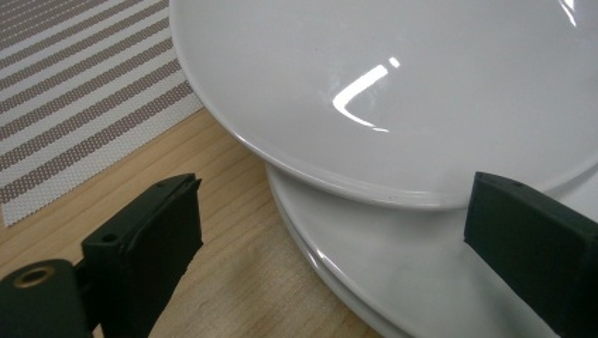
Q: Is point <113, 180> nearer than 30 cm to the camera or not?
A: Yep.
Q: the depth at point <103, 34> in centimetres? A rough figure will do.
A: The camera is 21 cm from point <103, 34>.
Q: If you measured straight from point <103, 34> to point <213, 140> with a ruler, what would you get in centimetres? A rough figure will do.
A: Approximately 13 cm.
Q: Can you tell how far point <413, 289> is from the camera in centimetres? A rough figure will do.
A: Maybe 9 cm.
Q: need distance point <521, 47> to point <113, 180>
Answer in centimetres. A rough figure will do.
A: 21 cm or so.
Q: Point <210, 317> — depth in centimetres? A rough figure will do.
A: Approximately 11 cm.
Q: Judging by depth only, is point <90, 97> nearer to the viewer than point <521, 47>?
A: Nope.
